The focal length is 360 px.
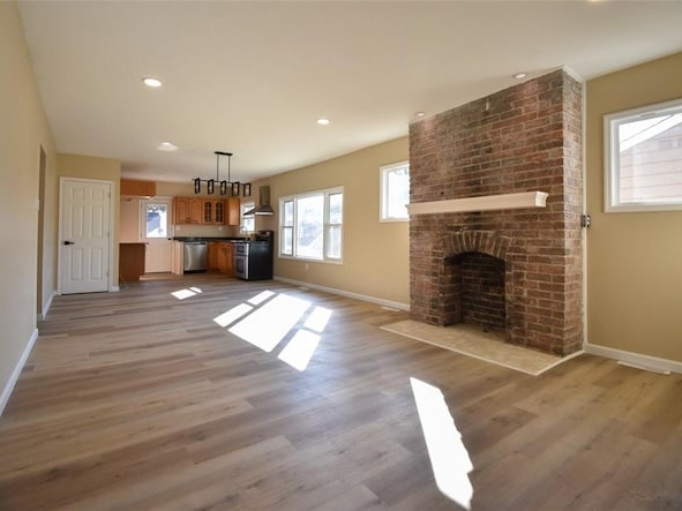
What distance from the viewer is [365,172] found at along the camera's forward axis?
5.83 meters

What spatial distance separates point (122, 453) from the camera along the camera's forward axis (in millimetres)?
1727

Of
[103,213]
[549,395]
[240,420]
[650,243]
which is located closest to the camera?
[240,420]

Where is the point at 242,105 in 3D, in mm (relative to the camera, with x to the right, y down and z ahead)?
(-1092, -1666, 3985)

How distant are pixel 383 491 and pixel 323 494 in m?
0.25

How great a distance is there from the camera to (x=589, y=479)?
1629 mm

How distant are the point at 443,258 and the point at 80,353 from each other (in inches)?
148

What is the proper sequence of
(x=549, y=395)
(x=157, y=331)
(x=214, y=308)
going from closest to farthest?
1. (x=549, y=395)
2. (x=157, y=331)
3. (x=214, y=308)

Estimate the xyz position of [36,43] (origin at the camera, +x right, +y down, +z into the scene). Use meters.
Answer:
(-2.32, -1.61, 2.69)

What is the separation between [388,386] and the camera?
2.58 m

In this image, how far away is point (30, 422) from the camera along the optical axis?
6.50 ft

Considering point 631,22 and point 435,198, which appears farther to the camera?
point 435,198

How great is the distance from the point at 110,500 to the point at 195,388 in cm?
109

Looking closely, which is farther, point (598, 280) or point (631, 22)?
point (598, 280)

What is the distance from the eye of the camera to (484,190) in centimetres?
384

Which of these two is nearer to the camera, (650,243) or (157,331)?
(650,243)

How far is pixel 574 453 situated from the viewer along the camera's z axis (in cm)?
182

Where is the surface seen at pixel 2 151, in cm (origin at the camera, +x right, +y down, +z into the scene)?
(-201, -62, 210)

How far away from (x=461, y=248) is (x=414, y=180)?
112 centimetres

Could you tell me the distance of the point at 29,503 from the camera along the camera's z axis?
54.4 inches

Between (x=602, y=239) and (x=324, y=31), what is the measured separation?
297cm

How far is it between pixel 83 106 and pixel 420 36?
3.73 m

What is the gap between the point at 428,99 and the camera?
3843 mm
